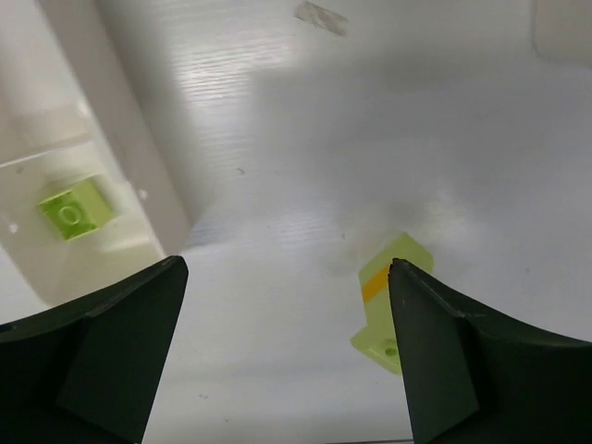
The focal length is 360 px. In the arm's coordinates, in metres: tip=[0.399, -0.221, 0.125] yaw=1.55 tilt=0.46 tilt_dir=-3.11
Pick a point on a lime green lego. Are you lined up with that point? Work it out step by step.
Lime green lego: at (79, 210)
Going straight down, the gripper lands at: (292, 183)
Offset right in the picture ≈ -0.143 m
Offset up in the picture ≈ -0.015 m
Picture right, in the arm's axes = (cos(yaw), sin(yaw)) = (cos(1.55), sin(1.55)) = (0.021, 1.000)
Picture up, in the arm's axes = (-sin(yaw), cos(yaw)) = (-1.000, 0.021)
Move = offset right * picture right + offset up * picture up = -0.143 * (0.021, 1.000) + (-0.015) * (-1.000, 0.021) = (0.012, -0.143) m
New position = tip + move = (0.399, -0.221) + (0.012, -0.143) = (0.411, -0.364) m
Distance to move = sqrt(0.012^2 + (-0.143)^2) = 0.144 m
Lined up (within 0.02 m)? 0.144 >= 0.02, so no
